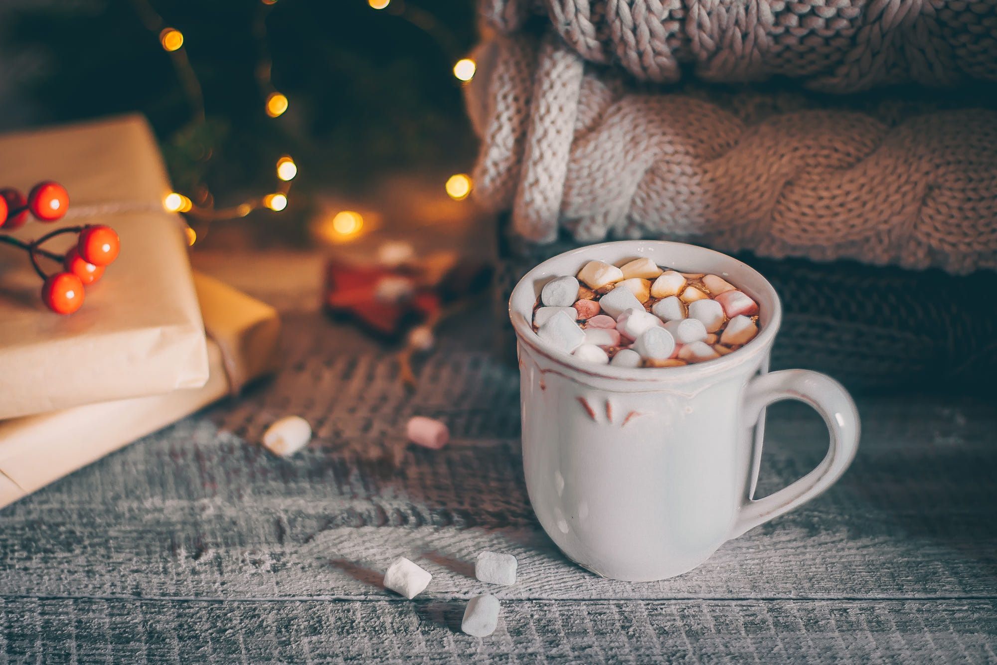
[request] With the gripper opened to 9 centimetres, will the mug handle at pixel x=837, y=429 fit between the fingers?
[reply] Yes
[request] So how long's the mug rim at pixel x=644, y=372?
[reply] Approximately 8.6 centimetres
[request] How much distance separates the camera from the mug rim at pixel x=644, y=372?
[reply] Approximately 30.9 centimetres
